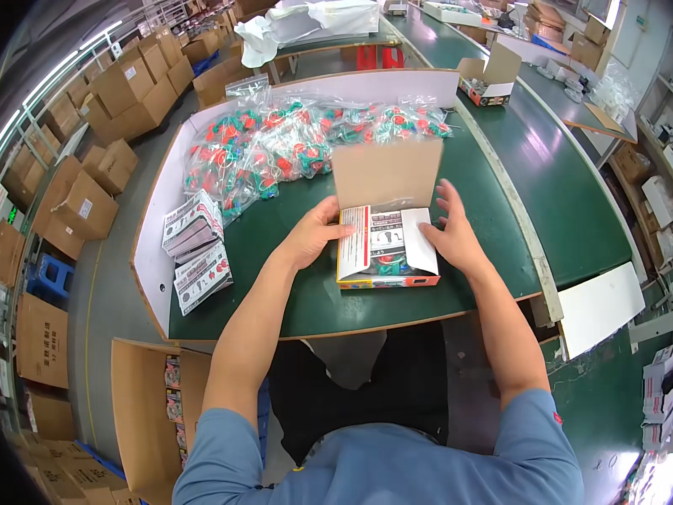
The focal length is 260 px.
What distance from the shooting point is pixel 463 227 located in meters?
0.372

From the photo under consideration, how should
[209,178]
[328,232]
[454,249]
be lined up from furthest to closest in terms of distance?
[209,178]
[328,232]
[454,249]

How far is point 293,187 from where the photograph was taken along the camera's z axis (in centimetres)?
58.8

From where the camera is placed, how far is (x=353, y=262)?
41.5cm

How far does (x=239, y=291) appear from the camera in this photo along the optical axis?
1.689 ft

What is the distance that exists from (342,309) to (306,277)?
9.9 centimetres

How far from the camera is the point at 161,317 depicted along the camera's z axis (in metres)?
0.454

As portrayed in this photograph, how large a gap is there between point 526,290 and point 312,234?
0.415 m

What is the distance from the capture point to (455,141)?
1.942 ft

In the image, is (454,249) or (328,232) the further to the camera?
(328,232)

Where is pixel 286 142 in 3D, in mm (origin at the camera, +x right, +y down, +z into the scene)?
(-124, -261, 573)

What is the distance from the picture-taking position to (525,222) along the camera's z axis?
0.451 meters

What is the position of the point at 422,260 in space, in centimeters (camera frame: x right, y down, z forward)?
(14.0, 1.3, 40.6)

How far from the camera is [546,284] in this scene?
39.1 cm

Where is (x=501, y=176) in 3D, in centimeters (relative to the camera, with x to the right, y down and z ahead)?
(39.1, -18.3, 51.0)

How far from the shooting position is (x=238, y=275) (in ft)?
1.691

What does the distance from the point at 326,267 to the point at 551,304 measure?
0.458 m

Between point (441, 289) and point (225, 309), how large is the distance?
432 millimetres

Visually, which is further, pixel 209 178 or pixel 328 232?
pixel 209 178

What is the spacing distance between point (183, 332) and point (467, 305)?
0.583 metres

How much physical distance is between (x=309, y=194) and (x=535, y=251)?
1.704 feet

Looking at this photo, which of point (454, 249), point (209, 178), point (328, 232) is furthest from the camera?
point (209, 178)
